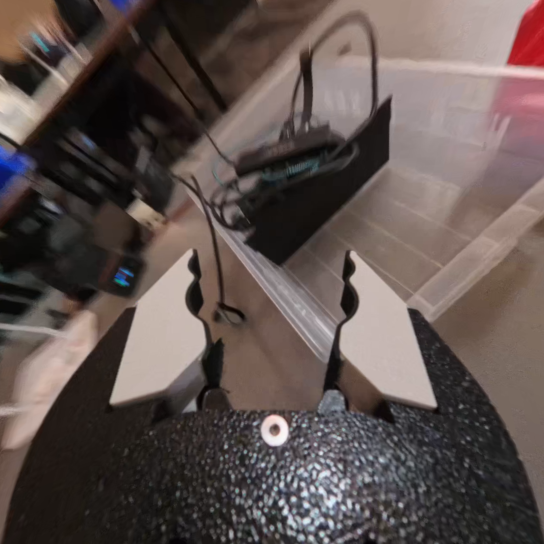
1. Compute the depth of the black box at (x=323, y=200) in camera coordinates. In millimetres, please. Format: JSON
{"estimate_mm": 249}
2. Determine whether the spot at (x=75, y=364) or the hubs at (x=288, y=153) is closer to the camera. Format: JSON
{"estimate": "hubs at (x=288, y=153)"}
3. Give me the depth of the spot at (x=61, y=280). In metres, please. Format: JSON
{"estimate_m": 0.52}
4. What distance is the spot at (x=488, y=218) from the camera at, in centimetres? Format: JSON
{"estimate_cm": 21}
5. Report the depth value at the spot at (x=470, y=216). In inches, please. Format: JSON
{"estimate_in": 8}
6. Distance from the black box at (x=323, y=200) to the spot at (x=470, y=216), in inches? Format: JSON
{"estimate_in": 5}
